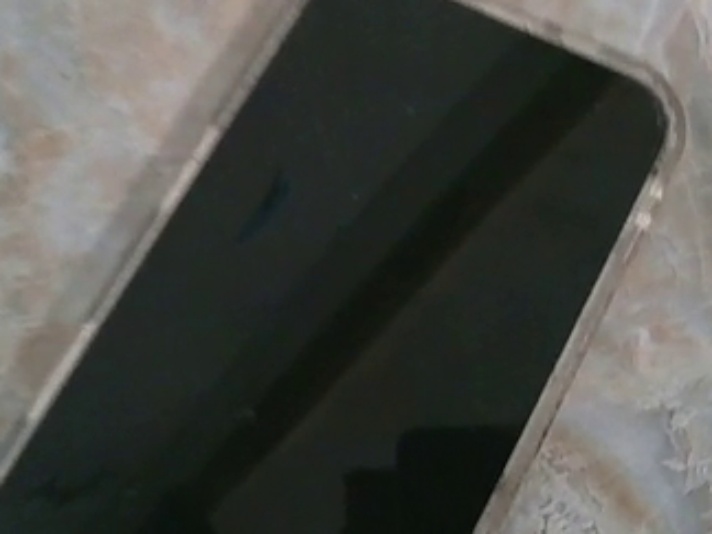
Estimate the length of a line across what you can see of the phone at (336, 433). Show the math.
Real size ≈ 6.9 cm
Edge pixels: (106, 315), (483, 508)
Apparent size = √((483 - 106)² + (508 - 315)²) = 424 px
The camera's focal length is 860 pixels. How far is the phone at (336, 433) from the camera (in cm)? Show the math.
Distance from the camera = focal length × real size / apparent size = 860 × 6.9 / 424 = 14.0 cm
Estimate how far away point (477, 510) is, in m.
0.13
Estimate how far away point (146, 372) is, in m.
0.14
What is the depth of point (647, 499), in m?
0.14
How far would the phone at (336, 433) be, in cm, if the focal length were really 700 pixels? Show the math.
Distance from the camera = focal length × real size / apparent size = 700 × 6.9 / 424 = 11.4 cm
